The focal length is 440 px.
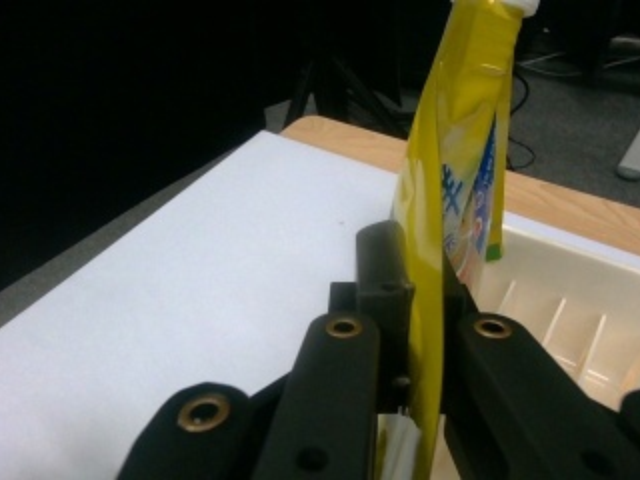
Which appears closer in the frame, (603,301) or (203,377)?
(603,301)

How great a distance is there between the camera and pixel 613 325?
0.745ft

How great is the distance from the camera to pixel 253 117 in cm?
138.5

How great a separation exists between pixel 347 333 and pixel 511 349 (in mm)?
27

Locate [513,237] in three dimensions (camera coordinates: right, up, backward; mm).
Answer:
(109, 2, -239)

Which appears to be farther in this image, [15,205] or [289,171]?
[15,205]

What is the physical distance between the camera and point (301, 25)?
53.15 inches

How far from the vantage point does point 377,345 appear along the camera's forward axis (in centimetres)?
6.8

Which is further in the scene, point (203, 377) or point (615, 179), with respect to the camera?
point (615, 179)

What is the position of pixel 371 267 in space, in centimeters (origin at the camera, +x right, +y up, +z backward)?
(1.1, -0.5, -8.9)

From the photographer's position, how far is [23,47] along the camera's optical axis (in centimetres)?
91.4

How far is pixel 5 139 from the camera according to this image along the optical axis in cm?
97.5

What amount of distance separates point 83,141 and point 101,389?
92.1cm

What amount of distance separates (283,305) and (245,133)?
1135 millimetres

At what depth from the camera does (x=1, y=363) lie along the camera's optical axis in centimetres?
36.2

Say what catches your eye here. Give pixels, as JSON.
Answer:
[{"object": "flat yellow pouch", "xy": [457, 171]}]

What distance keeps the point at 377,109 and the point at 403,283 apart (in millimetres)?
1460

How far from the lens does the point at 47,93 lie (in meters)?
0.980
